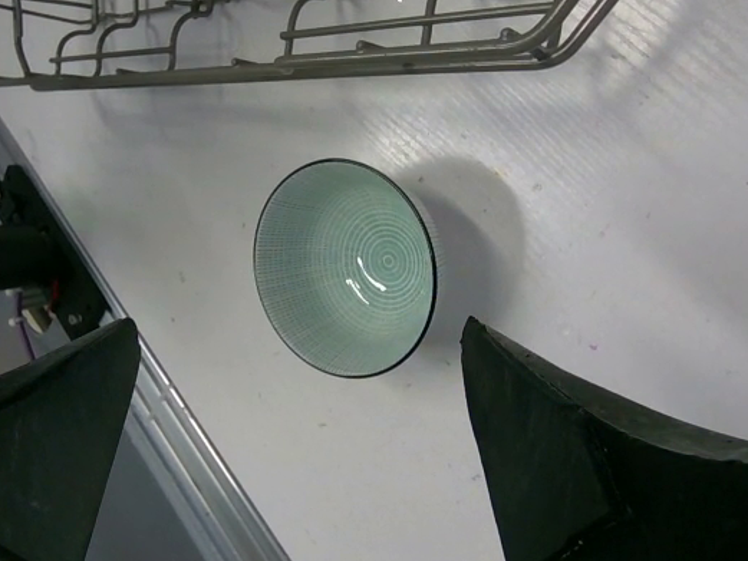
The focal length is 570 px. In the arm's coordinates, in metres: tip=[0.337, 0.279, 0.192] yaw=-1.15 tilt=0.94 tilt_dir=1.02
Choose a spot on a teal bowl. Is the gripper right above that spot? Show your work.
Teal bowl: pixel (345, 246)
Where the gripper would land: (523, 261)
Offset right in the picture ≈ -0.098 m
Offset up in the picture ≈ 0.002 m
Picture right, in the arm's axes = (cos(yaw), sin(yaw)) = (cos(-1.15), sin(-1.15)) = (0.408, -0.913)
Picture up, in the arm's axes = (-sin(yaw), cos(yaw)) = (0.913, 0.408)
Move = offset right * picture right + offset up * picture up = -0.098 * (0.408, -0.913) + 0.002 * (0.913, 0.408) = (-0.038, 0.090) m
New position = tip + move = (0.337, 0.279) + (-0.038, 0.090) = (0.299, 0.369) m
Distance to move = sqrt((-0.038)^2 + 0.090^2) = 0.098 m
Lined up (within 0.02 m)? 0.098 >= 0.02, so no
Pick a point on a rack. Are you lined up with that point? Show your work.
Rack: pixel (102, 0)
Where the gripper would land: (523, 261)
Offset right in the picture ≈ -0.351 m
Offset up in the picture ≈ 0.189 m
Picture right, in the arm's axes = (cos(yaw), sin(yaw)) = (cos(-1.15), sin(-1.15)) = (0.408, -0.913)
Picture up, in the arm's axes = (-sin(yaw), cos(yaw)) = (0.913, 0.408)
Move = offset right * picture right + offset up * picture up = -0.351 * (0.408, -0.913) + 0.189 * (0.913, 0.408) = (0.029, 0.398) m
New position = tip + move = (0.337, 0.279) + (0.029, 0.398) = (0.366, 0.677) m
Distance to move = sqrt(0.029^2 + 0.398^2) = 0.399 m
Lined up (within 0.02 m)? 0.399 >= 0.02, so no
